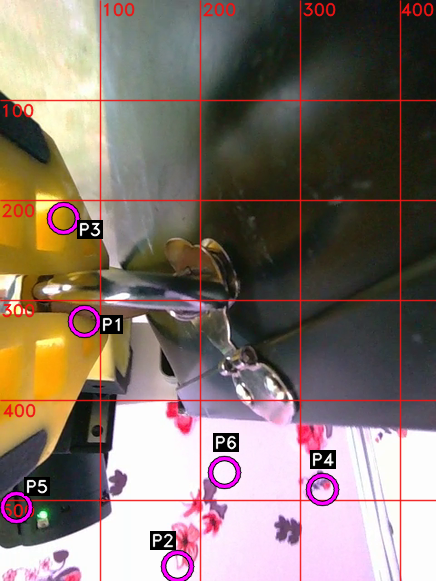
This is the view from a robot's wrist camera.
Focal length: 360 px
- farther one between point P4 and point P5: point P4
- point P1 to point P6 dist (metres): 0.69
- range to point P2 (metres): 0.62
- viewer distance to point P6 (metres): 0.68
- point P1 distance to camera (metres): 0.08
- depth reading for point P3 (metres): 0.07
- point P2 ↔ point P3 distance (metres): 0.74
